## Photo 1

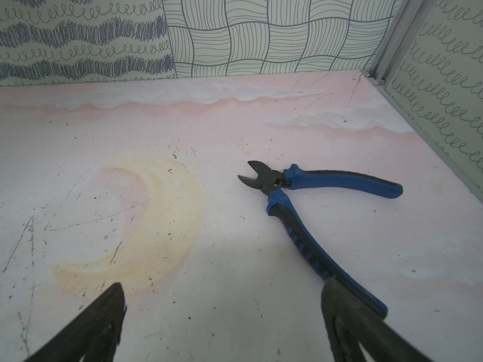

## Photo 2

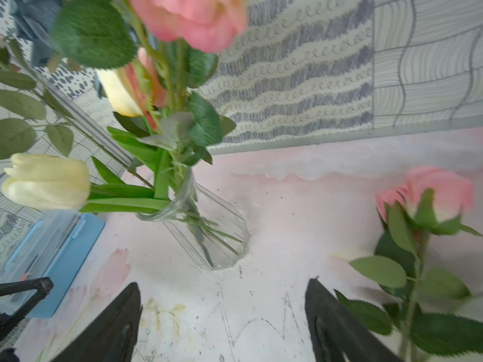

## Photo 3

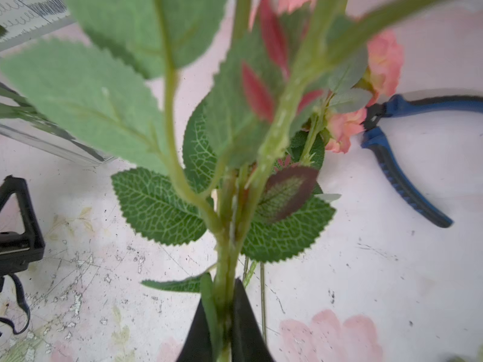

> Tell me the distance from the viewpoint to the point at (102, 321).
approximately 30.6 cm
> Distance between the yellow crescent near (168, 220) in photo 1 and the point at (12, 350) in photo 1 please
approximately 13.3 cm
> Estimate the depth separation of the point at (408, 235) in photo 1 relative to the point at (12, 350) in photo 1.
approximately 7.1 cm
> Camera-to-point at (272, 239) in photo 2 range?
approximately 35.0 cm
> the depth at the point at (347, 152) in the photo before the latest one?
approximately 38.4 cm
